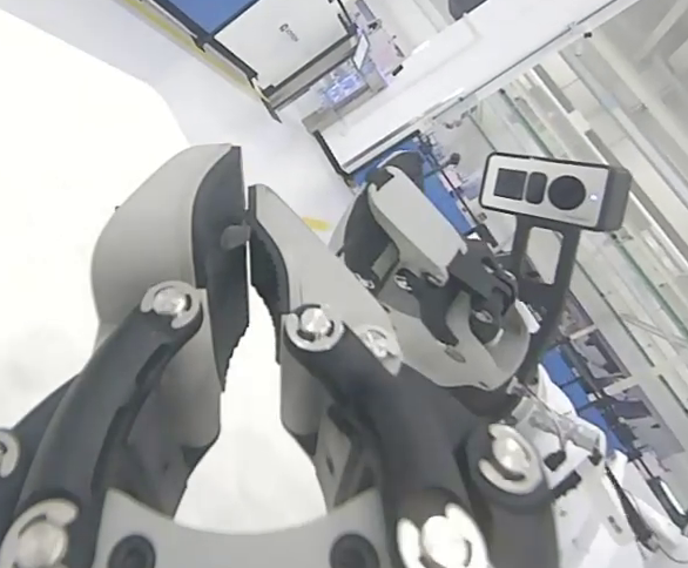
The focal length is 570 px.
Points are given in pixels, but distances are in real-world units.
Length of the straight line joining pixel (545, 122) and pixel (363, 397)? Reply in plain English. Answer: The direct distance between pixel (545, 122) and pixel (363, 397) works out to 5.462 meters.
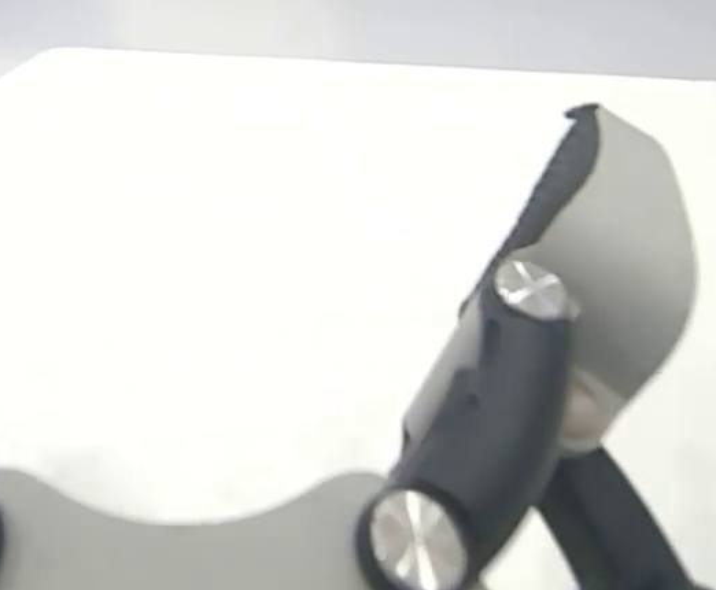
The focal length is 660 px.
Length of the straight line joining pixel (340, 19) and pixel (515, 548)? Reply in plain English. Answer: The direct distance between pixel (340, 19) and pixel (515, 548) works out to 1.938 meters.
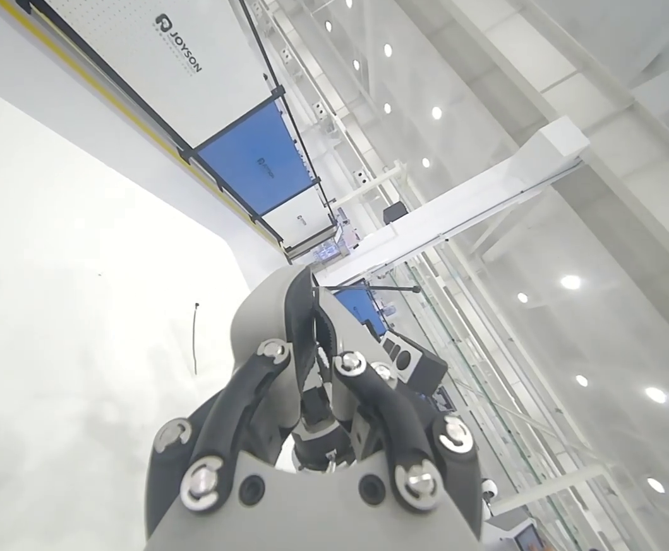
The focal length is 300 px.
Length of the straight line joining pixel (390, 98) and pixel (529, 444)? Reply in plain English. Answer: The direct distance between pixel (390, 98) and pixel (529, 444) works out to 5.778 meters.
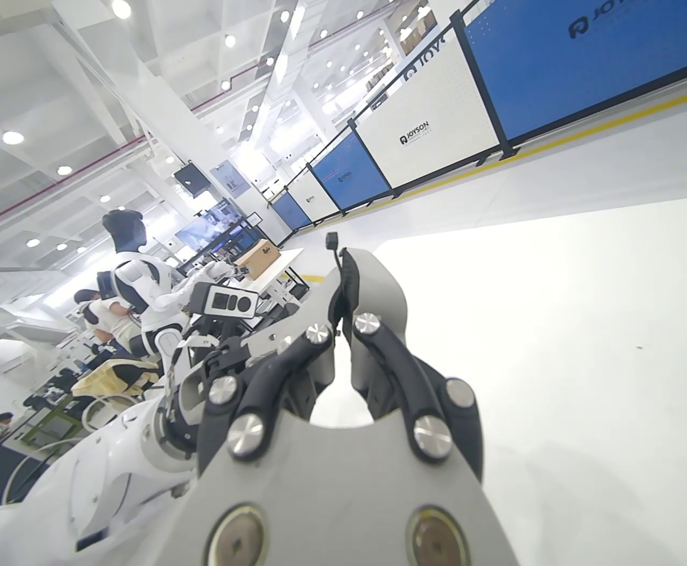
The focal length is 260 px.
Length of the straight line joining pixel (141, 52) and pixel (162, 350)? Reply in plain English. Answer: The direct distance between pixel (141, 52) and pixel (162, 350) works out to 5.354 meters.
